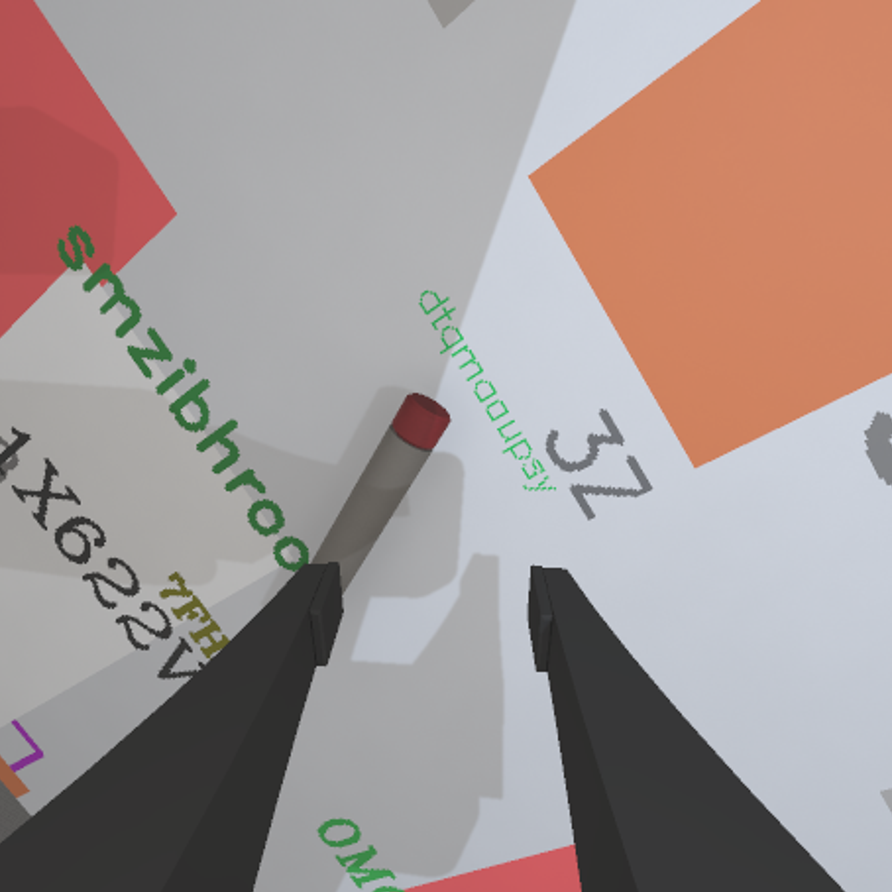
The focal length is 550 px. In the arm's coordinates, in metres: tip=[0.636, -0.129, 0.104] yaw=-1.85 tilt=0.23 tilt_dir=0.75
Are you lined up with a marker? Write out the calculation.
Marker: pixel (384, 484)
Where the gripper would land: (474, 507)
Gap right in the picture: about -0.021 m
Gap up in the picture: about 0.009 m
Picture right, in the arm's axes = (cos(yaw), sin(yaw)) = (cos(-1.85), sin(-1.85)) = (-0.276, -0.961)
Picture up, in the arm's axes = (-sin(yaw), cos(yaw)) = (0.961, -0.276)
Move = gap right * picture right + gap up * picture up = -0.021 * (-0.276, -0.961) + 0.009 * (0.961, -0.276) = (0.014, 0.018) m
Goal = tip + move = (0.636, -0.129) + (0.014, 0.018) = (0.650, -0.111) m
Distance to move = sqrt(0.014^2 + 0.018^2) = 0.023 m
Lined up (within 0.02 m)? 0.023 >= 0.02, so no
